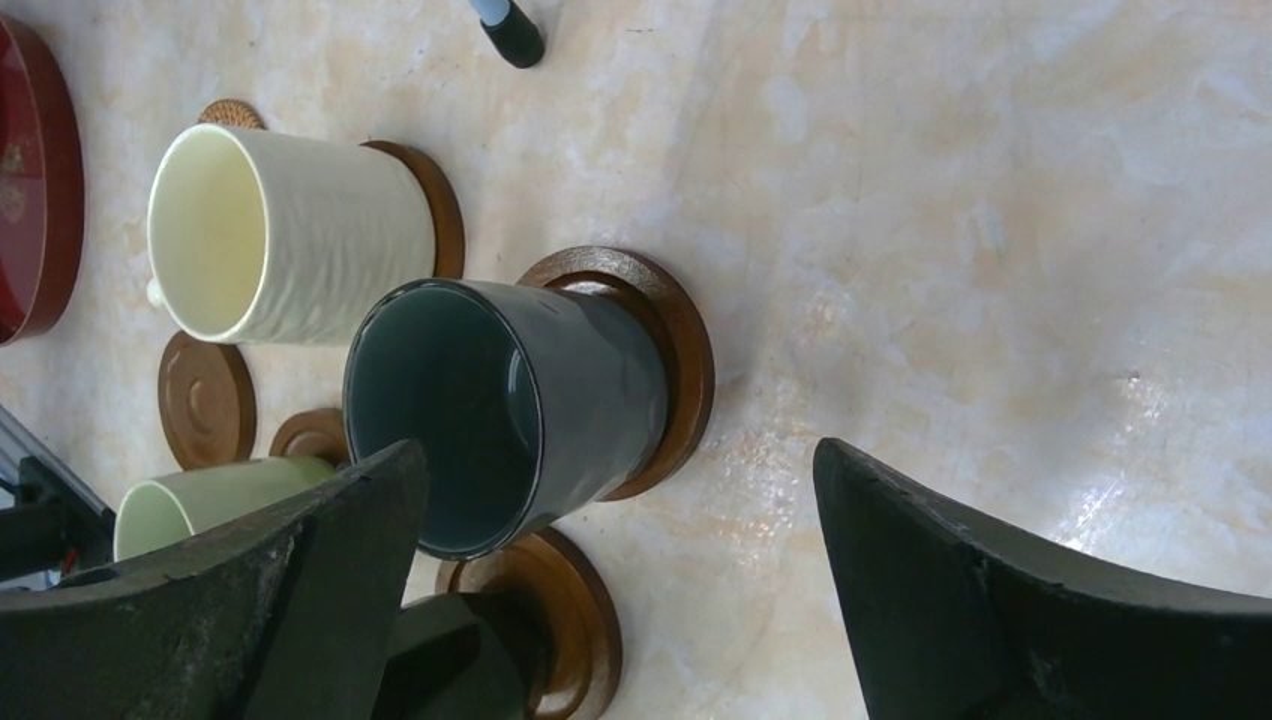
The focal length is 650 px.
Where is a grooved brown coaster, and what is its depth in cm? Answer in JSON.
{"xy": [204, 381], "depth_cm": 44.4}
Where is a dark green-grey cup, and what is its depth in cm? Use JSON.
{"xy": [506, 374], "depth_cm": 28.1}
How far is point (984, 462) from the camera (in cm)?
21.5
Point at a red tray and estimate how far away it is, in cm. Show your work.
Pixel: (41, 165)
Edges: (41, 39), (41, 333)
Span in pixels = 333 - 39 = 294 px
Physical span ≈ 24.6 cm
Distance = focal length · physical span / span in pixels = 650 · 24.6 / 294 = 54.4 cm
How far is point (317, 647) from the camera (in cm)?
9.5
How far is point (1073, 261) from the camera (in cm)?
19.7
